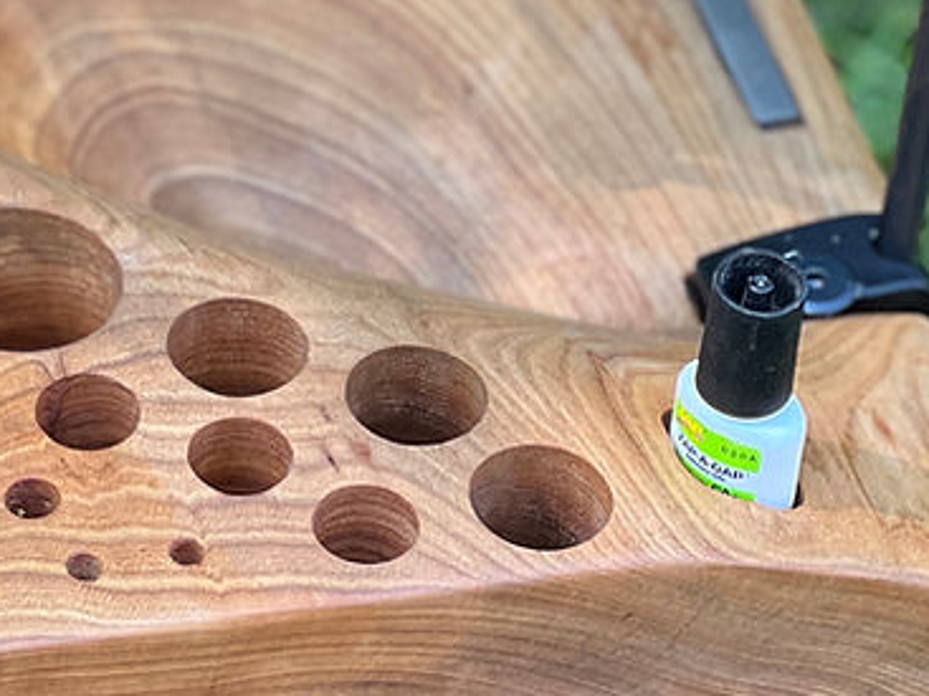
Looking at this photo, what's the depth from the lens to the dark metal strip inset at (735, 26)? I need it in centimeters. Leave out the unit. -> 128.8
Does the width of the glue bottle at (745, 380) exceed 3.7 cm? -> No
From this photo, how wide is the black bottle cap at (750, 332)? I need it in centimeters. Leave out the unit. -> 2.2
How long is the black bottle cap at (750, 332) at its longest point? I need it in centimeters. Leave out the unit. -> 3.9
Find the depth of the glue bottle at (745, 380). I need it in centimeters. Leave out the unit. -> 112.3
